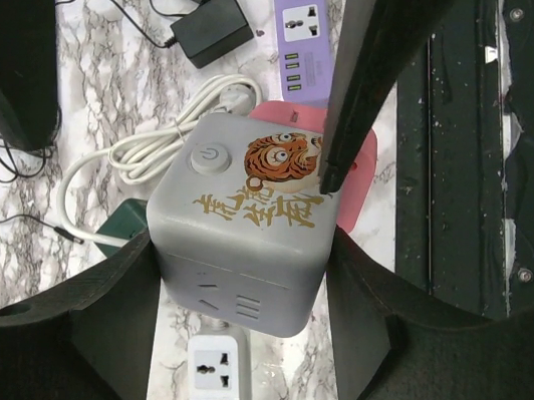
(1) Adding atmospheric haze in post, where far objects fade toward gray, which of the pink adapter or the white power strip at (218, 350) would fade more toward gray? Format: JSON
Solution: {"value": "the white power strip"}
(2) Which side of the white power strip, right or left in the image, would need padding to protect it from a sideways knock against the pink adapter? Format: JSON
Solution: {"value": "right"}
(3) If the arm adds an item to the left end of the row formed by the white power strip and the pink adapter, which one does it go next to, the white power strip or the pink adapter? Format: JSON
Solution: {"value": "the white power strip"}
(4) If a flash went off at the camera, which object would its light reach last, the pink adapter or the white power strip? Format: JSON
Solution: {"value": "the white power strip"}
